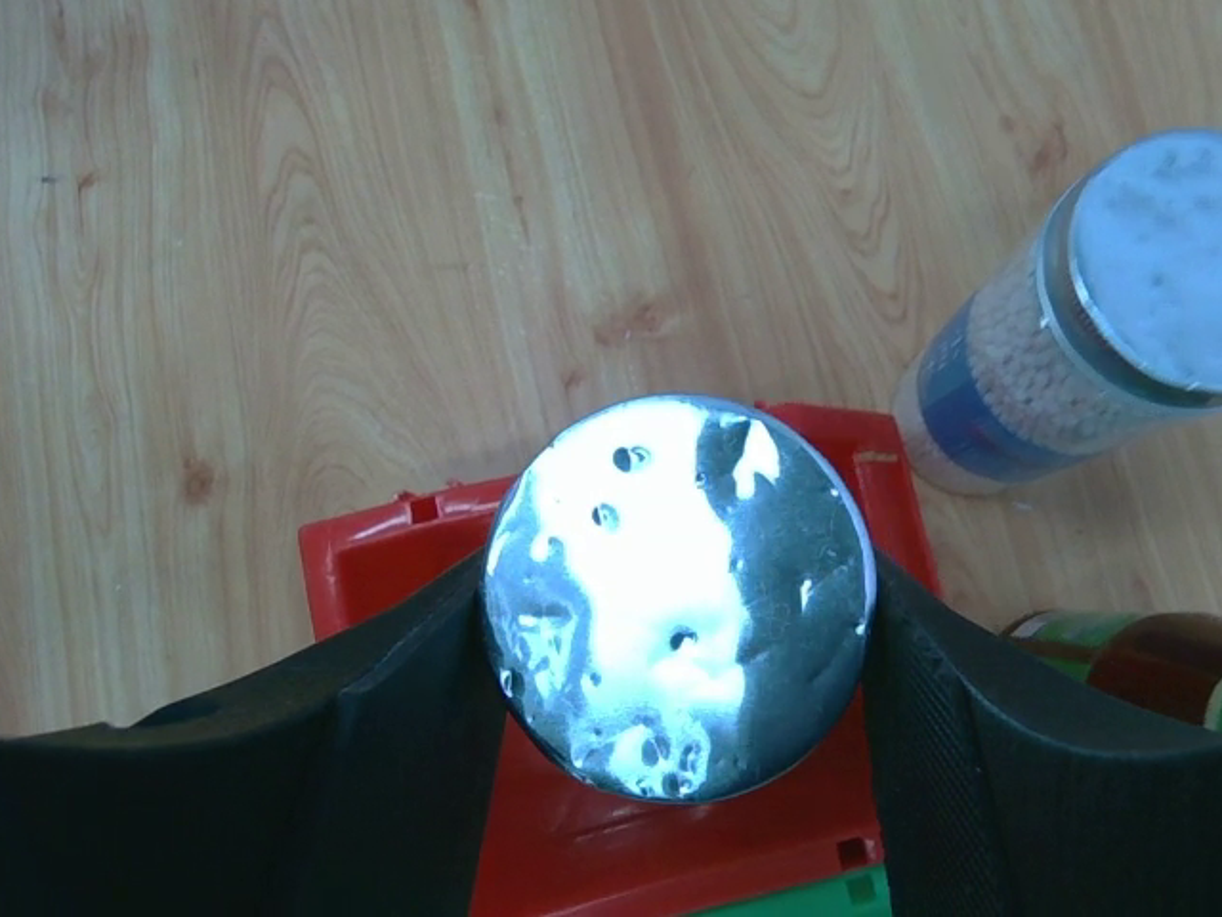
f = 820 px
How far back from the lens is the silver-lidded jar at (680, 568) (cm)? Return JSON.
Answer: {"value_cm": 11}
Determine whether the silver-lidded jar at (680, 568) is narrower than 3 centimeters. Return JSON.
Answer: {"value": false}
